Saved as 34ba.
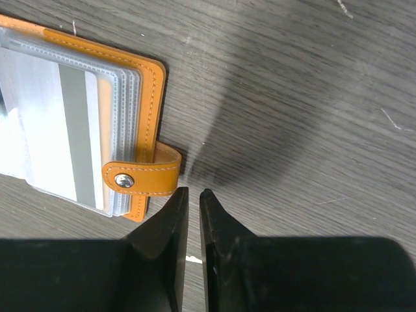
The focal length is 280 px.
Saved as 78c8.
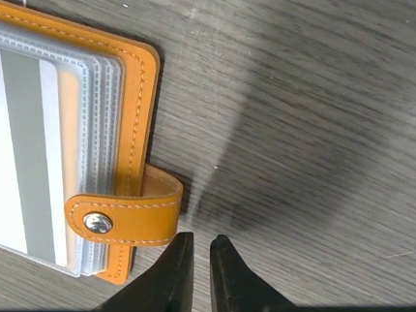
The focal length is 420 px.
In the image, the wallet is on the left.
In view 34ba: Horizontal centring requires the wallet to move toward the right.
